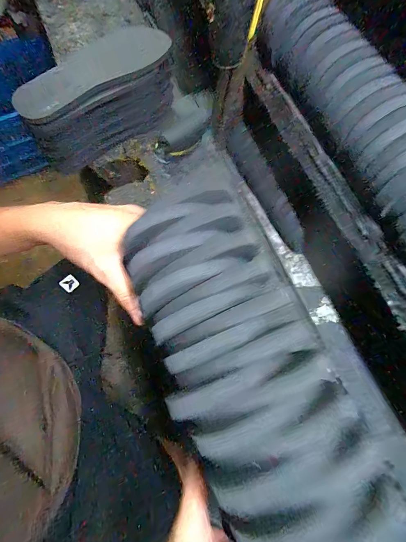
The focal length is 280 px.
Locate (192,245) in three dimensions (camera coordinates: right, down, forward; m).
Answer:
(-0.023, -0.056, 0.565)

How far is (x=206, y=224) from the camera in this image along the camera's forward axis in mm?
558

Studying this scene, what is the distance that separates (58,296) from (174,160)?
1.154ft

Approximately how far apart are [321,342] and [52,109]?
537 mm

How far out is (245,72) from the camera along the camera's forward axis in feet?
1.231

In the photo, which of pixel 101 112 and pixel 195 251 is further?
pixel 195 251

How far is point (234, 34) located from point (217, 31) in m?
0.022

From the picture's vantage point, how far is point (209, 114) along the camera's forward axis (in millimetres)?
449

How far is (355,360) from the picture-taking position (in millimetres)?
471

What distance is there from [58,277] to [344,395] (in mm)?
524

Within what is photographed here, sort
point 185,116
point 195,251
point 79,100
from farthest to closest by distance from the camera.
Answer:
1. point 195,251
2. point 185,116
3. point 79,100

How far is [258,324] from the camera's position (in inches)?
19.95

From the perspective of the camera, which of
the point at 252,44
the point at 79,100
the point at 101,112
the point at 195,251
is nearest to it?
the point at 252,44

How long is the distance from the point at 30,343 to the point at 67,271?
0.462 feet

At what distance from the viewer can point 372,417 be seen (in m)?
0.451

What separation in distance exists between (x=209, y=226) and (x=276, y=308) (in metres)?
0.191

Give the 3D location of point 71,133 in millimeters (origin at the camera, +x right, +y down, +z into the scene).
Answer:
(-219, -229, 420)

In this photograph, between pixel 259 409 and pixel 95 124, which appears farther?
pixel 259 409

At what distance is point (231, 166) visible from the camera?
1.679 feet

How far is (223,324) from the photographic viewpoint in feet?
1.711

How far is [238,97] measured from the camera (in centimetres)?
41.6

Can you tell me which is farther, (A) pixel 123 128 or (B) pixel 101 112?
(A) pixel 123 128

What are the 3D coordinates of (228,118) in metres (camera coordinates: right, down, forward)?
(0.044, -0.260, 0.450)
